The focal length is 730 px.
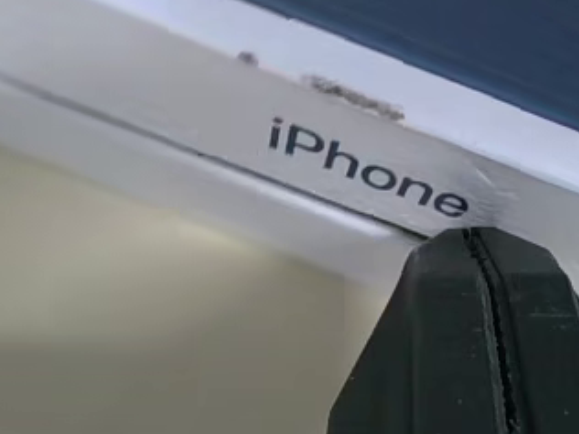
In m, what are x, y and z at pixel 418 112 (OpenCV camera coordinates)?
(0.015, -0.012, 0.081)

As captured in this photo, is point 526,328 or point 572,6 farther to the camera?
point 572,6

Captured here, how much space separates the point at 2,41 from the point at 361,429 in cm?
6.8

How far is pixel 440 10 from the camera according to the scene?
0.287ft

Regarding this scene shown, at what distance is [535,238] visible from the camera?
8.8 centimetres

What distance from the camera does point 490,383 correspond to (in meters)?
0.06

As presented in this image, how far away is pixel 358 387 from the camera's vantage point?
68mm

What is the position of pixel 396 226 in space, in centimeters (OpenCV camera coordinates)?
(1.5, 0.1, 10.0)

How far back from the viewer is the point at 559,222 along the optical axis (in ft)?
0.28

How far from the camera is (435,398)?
6.1cm

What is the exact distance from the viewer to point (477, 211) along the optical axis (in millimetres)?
89

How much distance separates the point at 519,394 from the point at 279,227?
0.05 m

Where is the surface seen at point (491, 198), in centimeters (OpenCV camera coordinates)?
(2.5, -0.2, 8.5)

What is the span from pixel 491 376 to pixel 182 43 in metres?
0.05

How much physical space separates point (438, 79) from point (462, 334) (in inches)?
1.25

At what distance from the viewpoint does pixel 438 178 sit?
86 mm

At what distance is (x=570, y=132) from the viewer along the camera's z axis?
0.268 ft
